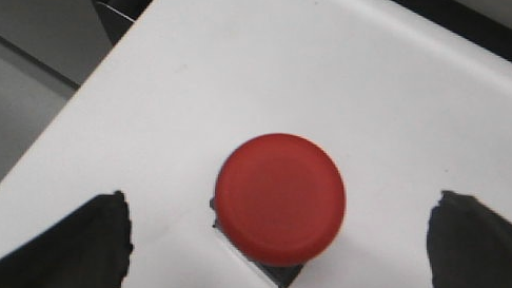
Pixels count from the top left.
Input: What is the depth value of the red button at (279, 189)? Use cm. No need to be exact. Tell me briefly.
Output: In this image, the depth of the red button at (279, 189) is roughly 15cm.
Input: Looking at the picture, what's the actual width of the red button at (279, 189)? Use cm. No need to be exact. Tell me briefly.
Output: The red button at (279, 189) measures 4cm across.
